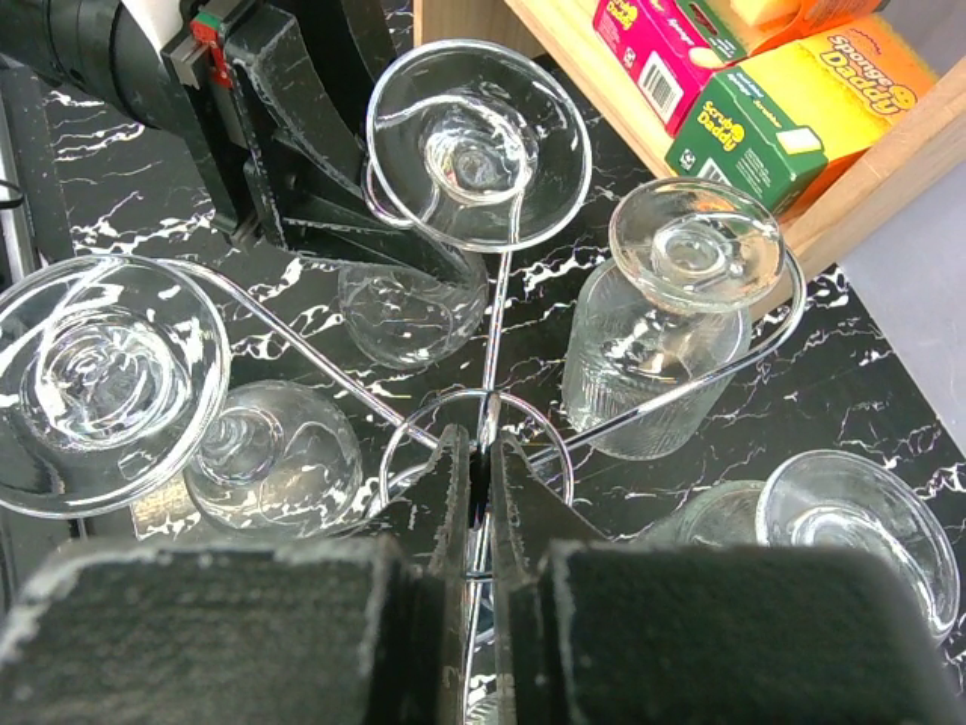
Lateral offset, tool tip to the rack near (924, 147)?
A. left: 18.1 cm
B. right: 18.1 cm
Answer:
B
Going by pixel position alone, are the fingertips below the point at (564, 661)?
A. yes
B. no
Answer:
B
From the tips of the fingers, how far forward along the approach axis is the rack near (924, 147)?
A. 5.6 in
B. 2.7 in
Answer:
A
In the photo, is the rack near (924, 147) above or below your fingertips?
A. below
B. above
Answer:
B
